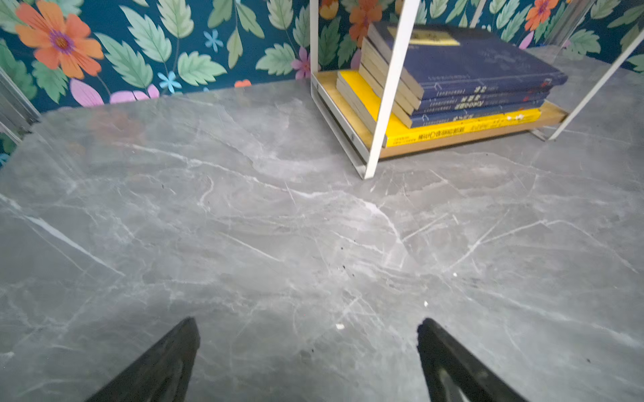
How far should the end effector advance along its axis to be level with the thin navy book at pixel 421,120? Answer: 18.3 centimetres ahead.
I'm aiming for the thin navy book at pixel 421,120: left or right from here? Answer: Should be right.
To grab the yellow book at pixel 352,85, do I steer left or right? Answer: Right!
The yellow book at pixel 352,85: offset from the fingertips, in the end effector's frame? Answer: Move 5.1 centimetres right, 8.3 centimetres up and 25.1 centimetres forward.
